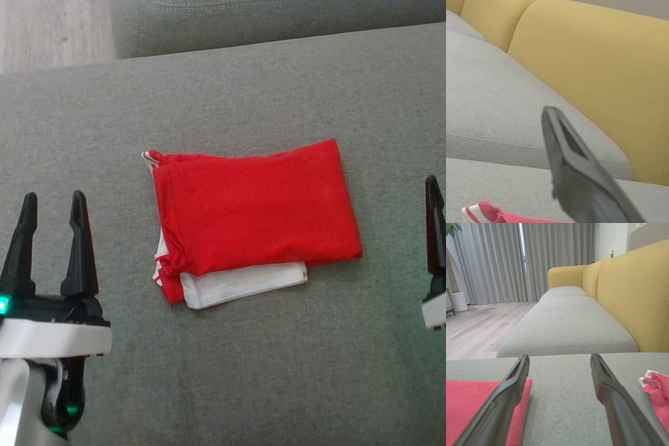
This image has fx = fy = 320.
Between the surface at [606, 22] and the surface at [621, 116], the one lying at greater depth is the surface at [606, 22].
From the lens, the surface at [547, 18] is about fifty-five inches away.
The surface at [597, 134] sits thirty-three inches from the camera.
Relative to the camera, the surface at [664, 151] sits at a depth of thirty-two inches.
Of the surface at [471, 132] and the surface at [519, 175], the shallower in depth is the surface at [519, 175].
